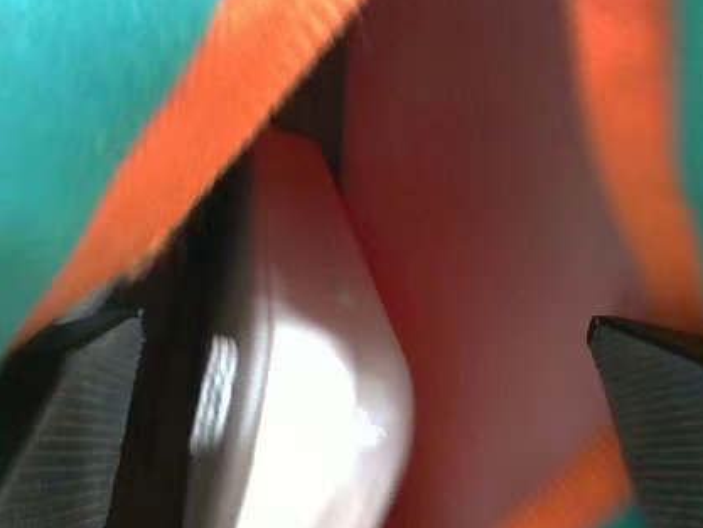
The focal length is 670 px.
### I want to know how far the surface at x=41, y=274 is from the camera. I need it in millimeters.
I'd estimate 66 millimeters.

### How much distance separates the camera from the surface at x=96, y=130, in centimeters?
6.3 centimeters or so.

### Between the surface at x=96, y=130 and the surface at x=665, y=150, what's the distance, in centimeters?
Roughly 6.3 centimeters in a straight line.

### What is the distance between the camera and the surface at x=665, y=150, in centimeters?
The camera is 8.0 centimeters from the surface at x=665, y=150.

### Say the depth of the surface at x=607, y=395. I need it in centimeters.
9.3 centimeters.

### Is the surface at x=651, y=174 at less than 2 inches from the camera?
nope

